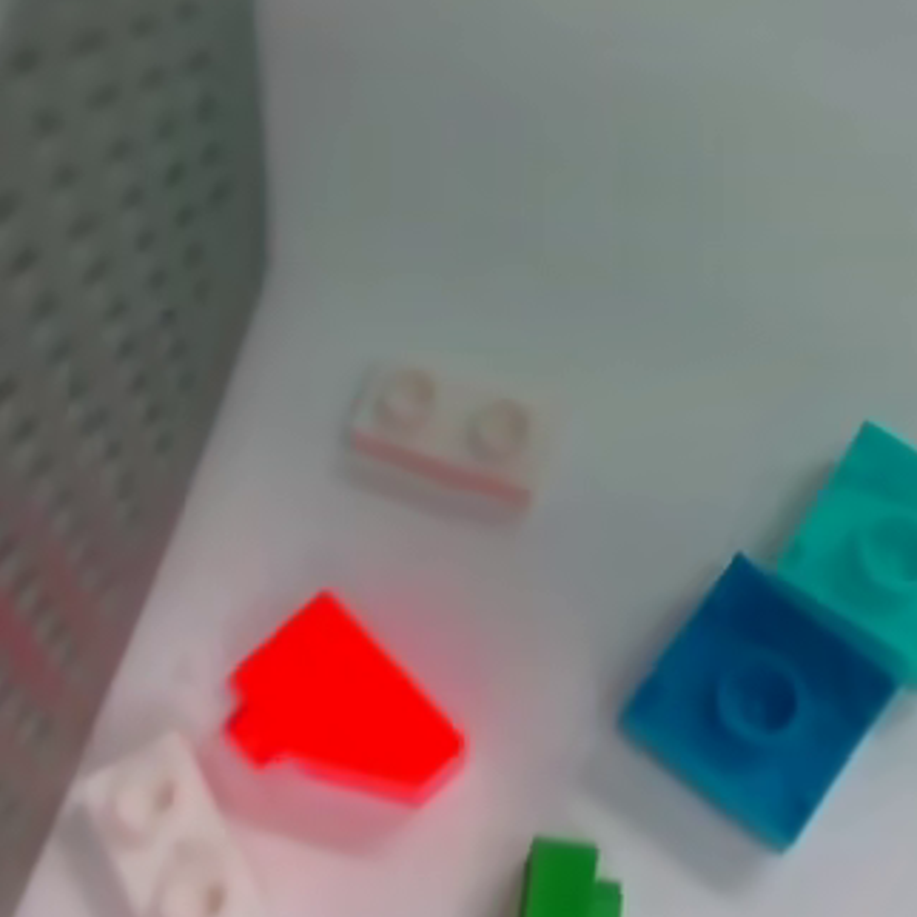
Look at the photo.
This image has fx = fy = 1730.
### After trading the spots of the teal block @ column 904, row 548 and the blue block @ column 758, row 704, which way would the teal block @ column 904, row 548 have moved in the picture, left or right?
Left

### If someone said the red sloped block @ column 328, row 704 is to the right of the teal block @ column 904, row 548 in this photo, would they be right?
No

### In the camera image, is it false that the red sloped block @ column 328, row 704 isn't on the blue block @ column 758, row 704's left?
Yes

